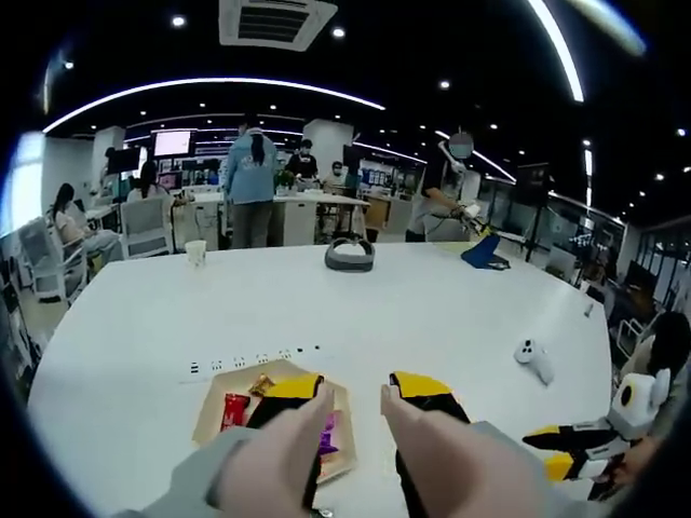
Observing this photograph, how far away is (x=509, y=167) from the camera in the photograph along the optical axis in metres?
4.460

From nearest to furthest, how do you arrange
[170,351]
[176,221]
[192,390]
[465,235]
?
[192,390], [170,351], [465,235], [176,221]

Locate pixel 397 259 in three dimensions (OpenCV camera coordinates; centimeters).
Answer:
(19.2, -2.9, 95.3)

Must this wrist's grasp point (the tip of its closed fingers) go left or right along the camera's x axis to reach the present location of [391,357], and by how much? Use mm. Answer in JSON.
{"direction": "right", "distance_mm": 76}

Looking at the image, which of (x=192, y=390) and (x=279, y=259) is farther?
(x=279, y=259)

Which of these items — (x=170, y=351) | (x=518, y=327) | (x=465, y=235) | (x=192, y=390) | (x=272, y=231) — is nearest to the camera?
(x=192, y=390)

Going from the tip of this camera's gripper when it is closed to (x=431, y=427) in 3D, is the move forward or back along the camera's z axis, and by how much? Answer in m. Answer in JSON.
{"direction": "back", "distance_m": 0.068}

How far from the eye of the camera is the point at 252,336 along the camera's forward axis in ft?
1.313

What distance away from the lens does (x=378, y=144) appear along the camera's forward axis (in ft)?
17.861

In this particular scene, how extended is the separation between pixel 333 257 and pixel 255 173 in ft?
4.440

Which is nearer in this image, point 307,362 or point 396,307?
point 307,362

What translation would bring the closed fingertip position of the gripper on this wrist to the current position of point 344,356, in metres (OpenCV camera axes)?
(-0.011, 0.114, 0.270)

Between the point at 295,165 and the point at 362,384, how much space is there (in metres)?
3.914

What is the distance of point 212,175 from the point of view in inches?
179.51

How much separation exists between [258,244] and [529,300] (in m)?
2.121

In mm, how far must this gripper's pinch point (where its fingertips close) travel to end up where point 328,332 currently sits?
342

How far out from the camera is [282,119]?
4.756 m

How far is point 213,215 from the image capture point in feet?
6.812

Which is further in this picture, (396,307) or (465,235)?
(465,235)

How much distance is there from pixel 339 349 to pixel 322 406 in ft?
1.123

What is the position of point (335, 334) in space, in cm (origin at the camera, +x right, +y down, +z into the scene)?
(-3.5, 13.8, 45.2)

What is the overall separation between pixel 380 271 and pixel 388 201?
3.970m

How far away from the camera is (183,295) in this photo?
46.7cm

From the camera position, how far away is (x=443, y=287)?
74.2 cm

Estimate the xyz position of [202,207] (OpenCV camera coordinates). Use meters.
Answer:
(-1.582, -0.620, 1.975)

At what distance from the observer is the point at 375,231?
4.186 m

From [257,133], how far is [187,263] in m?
1.428
